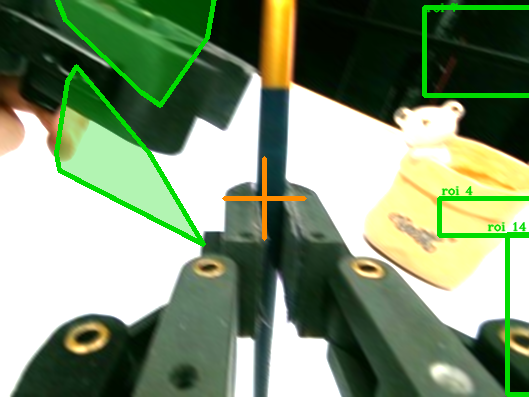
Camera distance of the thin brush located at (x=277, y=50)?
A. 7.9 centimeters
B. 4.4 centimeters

A

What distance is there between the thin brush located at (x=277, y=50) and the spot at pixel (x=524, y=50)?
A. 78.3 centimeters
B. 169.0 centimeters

B

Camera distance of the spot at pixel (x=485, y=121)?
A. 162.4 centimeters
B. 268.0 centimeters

A

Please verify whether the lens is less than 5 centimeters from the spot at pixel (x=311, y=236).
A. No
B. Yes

A

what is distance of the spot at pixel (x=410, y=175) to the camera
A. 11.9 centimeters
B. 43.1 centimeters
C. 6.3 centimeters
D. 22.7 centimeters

D

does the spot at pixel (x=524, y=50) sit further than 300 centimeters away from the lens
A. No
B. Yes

A

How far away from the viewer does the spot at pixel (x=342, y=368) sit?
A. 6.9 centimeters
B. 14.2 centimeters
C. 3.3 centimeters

A

